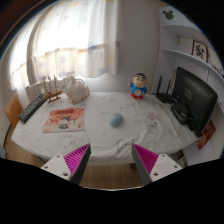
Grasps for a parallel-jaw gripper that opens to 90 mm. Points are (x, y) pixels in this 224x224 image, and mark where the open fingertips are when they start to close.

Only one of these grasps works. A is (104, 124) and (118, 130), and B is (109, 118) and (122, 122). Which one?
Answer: B

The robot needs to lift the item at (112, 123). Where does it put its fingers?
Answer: [[108, 119], [123, 121]]

